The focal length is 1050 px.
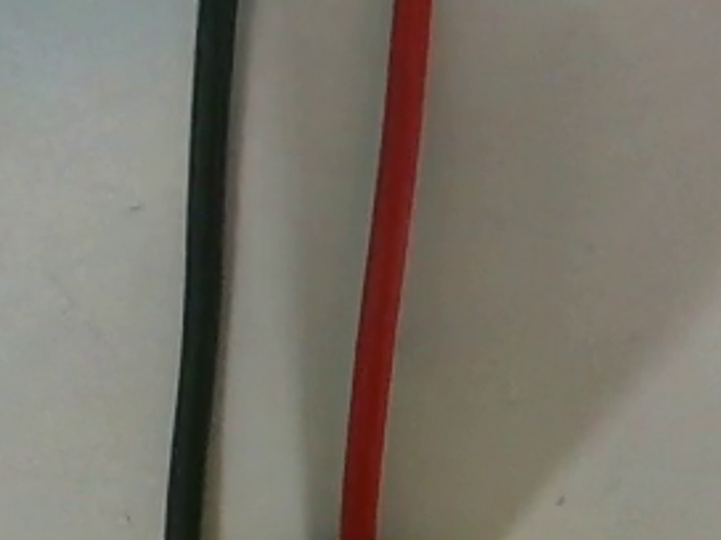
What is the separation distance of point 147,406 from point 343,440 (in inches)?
0.70

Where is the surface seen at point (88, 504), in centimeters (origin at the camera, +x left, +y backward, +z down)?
(2.5, -9.6, 2.1)

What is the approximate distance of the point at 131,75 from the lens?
0.293 ft

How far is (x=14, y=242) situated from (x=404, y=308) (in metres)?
0.035

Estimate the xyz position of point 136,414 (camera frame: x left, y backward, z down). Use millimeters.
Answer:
(20, -94, 13)

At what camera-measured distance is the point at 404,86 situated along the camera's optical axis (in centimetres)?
8.7

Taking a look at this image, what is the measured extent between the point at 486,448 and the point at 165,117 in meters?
0.040

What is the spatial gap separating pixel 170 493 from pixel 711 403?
0.048m

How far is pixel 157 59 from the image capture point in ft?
0.292

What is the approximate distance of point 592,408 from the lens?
0.301 ft

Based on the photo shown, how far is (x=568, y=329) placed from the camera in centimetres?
9.1

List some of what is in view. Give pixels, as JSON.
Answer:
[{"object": "black cable", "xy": [202, 242]}, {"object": "red cable", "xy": [388, 266]}]

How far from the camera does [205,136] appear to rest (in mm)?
89

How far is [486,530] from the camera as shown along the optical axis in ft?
0.308

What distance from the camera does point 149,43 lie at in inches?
3.50
